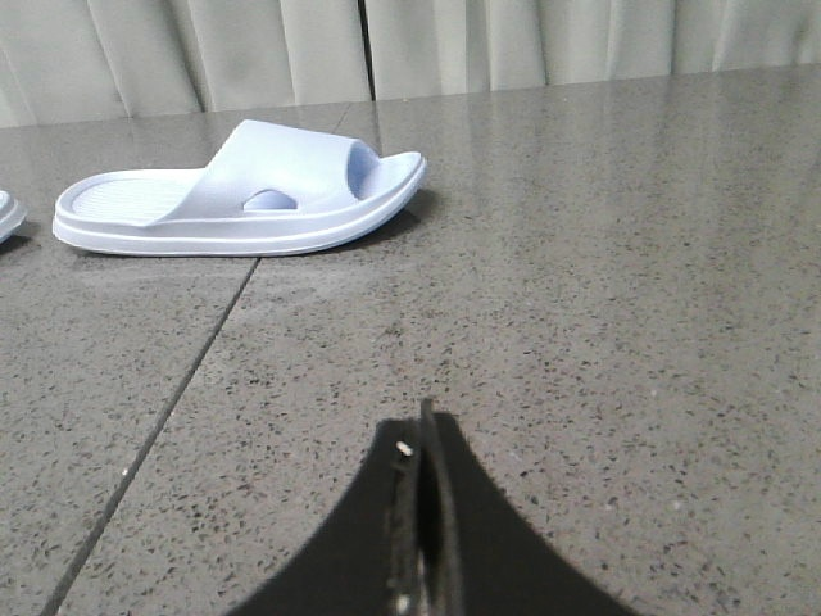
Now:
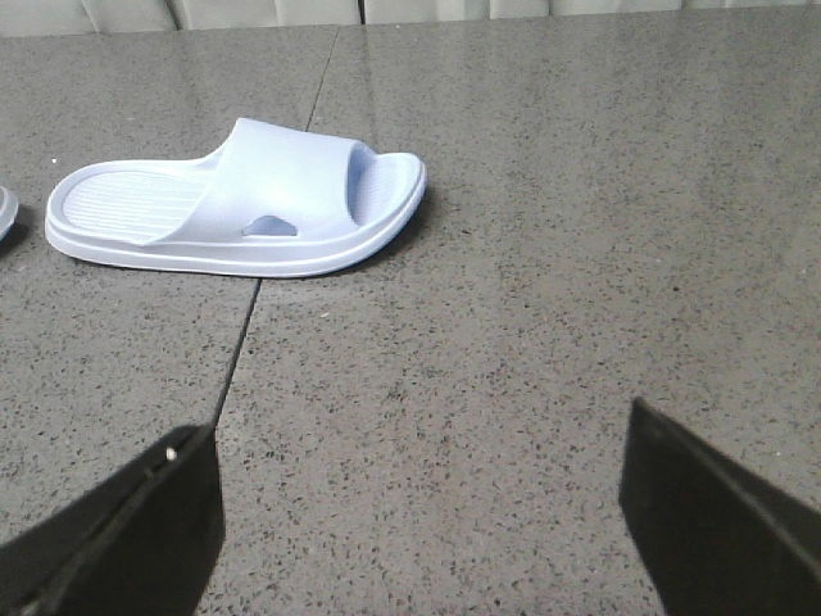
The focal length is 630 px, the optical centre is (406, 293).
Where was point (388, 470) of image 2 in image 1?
[381, 388]
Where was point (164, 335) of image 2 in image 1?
[157, 300]
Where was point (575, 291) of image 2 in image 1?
[581, 251]
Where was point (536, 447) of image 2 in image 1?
[545, 364]
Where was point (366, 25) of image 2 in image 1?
[376, 100]
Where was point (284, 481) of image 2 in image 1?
[267, 401]
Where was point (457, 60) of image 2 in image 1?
[460, 115]
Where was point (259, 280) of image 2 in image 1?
[258, 259]
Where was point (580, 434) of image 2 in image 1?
[592, 352]
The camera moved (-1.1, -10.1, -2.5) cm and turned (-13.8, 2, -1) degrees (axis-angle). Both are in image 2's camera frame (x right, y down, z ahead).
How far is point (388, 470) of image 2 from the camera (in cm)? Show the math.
Match in image 1: (381, 388)
Lens distortion: small
With the camera's turn undone = (381, 388) rotated by (13.8, -2, 1) degrees = (359, 235)
Shift in y = 235 − 470 = -235 px
Pixels from centre = 235 − 293 = -58 px
Depth = (focal length × move down − pixels from centre × move ahead) / shift = (630 × (-10.1) − (-58) × (-2.5)) / (-235) = (-6363 − 145) / (-235) = -6508 / (-235) = 27.7 cm
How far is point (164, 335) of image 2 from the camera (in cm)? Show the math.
Match in image 1: (157, 300)
Lens distortion: small
With the camera's turn undone = (157, 300) rotated by (13.8, -2, 1) degrees = (125, 140)
Shift in y = 140 − 335 = -195 px
Pixels from centre = 140 − 293 = -153 px
Depth = (focal length × move down − pixels from centre × move ahead) / shift = (630 × (-10.1) − (-153) × (-2.5)) / (-195) = (-6363 − 382.5) / (-195) = -6745.5 / (-195) = 34.6 cm
